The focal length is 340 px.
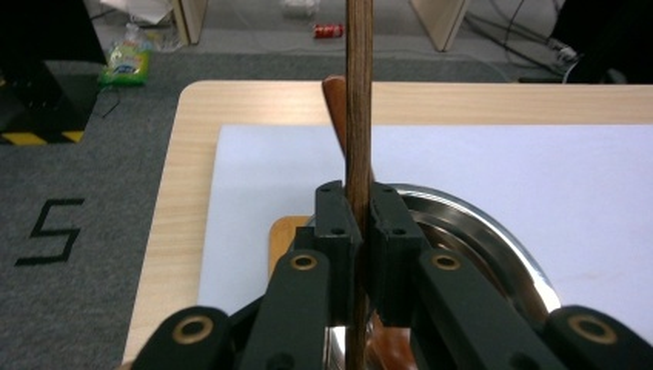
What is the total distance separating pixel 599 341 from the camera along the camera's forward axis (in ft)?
0.17

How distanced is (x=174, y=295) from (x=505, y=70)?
72.21 inches

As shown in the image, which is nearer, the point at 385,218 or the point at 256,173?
the point at 385,218

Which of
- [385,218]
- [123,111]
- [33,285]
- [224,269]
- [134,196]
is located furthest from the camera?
[123,111]

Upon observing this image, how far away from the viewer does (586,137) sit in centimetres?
31.4

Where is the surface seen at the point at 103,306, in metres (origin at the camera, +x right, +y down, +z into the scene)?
(-0.535, 0.290, 0.800)

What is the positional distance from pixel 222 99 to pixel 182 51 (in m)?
1.33

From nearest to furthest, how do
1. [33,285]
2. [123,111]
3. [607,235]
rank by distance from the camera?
[607,235]
[33,285]
[123,111]

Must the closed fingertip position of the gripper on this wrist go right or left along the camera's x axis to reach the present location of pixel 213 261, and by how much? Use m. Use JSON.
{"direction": "left", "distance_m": 0.080}

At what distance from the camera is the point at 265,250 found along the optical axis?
218 millimetres

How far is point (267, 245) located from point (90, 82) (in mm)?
1390

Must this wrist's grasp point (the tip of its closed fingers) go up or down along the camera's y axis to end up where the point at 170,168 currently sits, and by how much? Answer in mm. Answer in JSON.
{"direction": "up", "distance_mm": 21}

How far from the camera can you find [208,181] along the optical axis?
271 millimetres

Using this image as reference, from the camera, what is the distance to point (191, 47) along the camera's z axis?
1479mm

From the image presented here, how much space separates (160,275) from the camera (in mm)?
222

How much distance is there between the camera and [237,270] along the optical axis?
8.20 inches

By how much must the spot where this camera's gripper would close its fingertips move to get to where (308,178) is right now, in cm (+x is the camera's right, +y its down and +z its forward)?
(-2.2, -1.3, 14.3)

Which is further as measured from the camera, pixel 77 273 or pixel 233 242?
pixel 77 273

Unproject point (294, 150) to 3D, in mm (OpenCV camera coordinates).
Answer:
(-25, -29, 272)

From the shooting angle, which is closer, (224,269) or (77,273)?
(224,269)

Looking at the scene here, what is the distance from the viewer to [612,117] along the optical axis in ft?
1.22

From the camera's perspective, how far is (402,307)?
0.08 metres

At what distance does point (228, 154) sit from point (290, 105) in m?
0.10

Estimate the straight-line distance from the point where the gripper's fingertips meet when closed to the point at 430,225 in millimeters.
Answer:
102

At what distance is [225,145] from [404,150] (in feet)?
0.48

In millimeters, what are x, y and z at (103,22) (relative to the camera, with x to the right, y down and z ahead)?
(-1015, -749, 1516)

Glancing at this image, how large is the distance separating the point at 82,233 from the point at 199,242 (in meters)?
0.88
